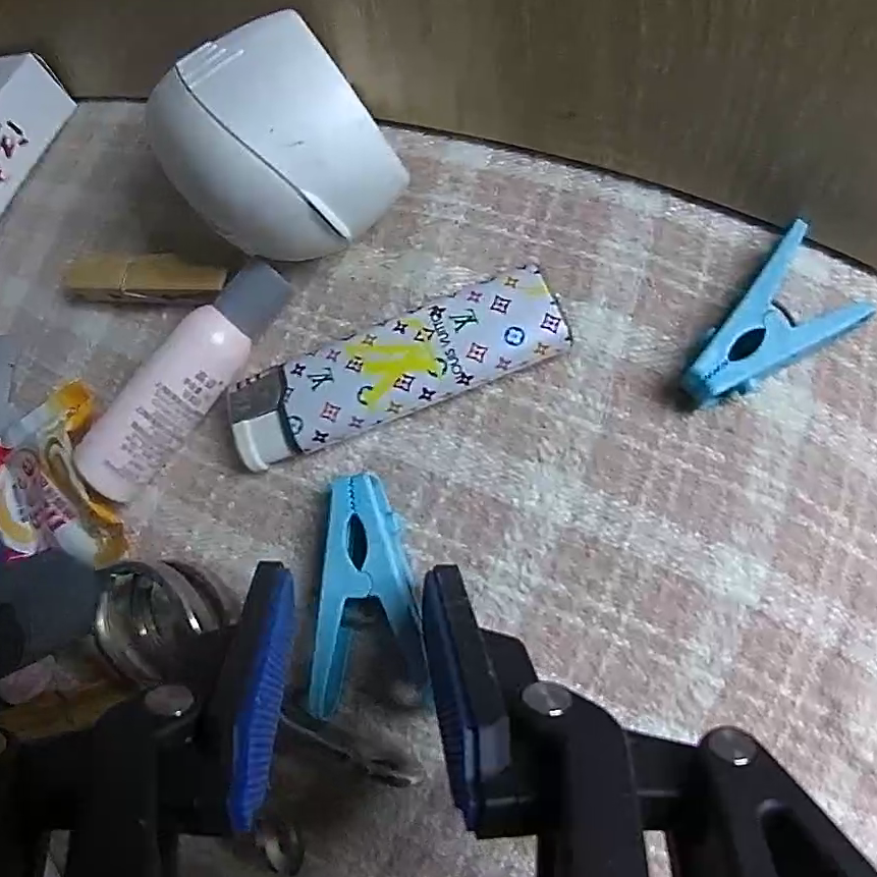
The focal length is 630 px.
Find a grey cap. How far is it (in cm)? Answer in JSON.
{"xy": [255, 292], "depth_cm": 14.7}
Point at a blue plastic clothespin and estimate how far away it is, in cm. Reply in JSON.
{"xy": [759, 339], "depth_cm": 11.4}
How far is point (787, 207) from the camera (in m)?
0.12
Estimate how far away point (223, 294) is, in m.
0.15
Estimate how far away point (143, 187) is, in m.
0.19
